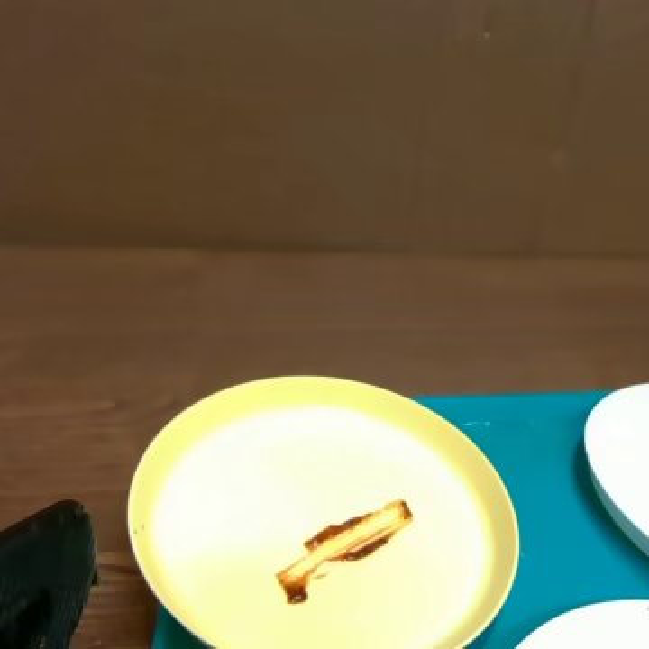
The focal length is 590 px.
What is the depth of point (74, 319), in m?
0.46
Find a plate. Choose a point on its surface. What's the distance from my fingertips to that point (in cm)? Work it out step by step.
Where the fingertips would meet: at (371, 533), depth ≈ 9.5 cm
Plate: at (289, 457), depth ≈ 32.5 cm
Forward = object depth - fingertip depth = 32.5 - 9.5 = 23.0 cm
Right of the fingertips ≈ -4.8 cm
Down from the fingertips ≈ 3.9 cm
Total distance = √(forward² + right² + down²) = √(23.0² + (-4.8)² + 3.9²) = 23.8 cm
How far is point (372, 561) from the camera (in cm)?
27.5
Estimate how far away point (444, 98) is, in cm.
55.4
